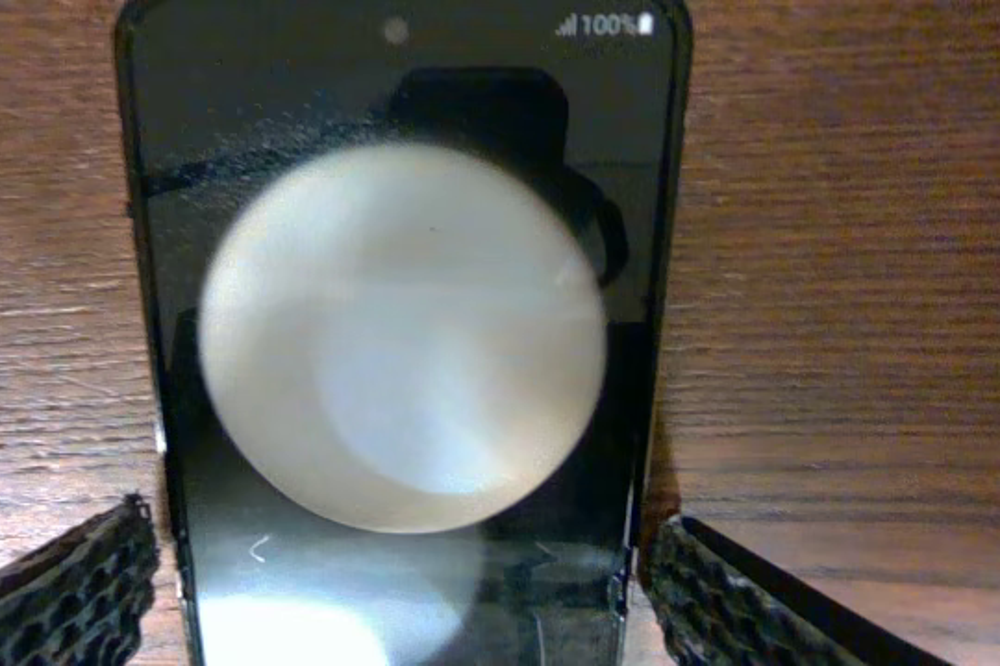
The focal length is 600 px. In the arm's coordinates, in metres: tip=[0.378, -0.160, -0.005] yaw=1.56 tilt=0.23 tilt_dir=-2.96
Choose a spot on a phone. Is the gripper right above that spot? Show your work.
Phone: pixel (269, 82)
Where the gripper would land: (411, 541)
Gap right in the picture ≈ -0.020 m
Gap up in the picture ≈ 0.069 m
Picture right, in the arm's axes = (cos(yaw), sin(yaw)) = (cos(1.56), sin(1.56)) = (0.011, 1.000)
Picture up, in the arm's axes = (-sin(yaw), cos(yaw)) = (-1.000, 0.011)
Move = gap right × picture right + gap up × picture up = -0.020 × (0.011, 1.000) + 0.069 × (-1.000, 0.011) = (-0.069, -0.019) m
New position = tip + move = (0.378, -0.160) + (-0.069, -0.019) = (0.309, -0.179) m
Length of the move = √((-0.069)² + (-0.019)²) = 0.072 m
Lined up (within 0.02 m)? 0.072 ≥ 0.02, so no
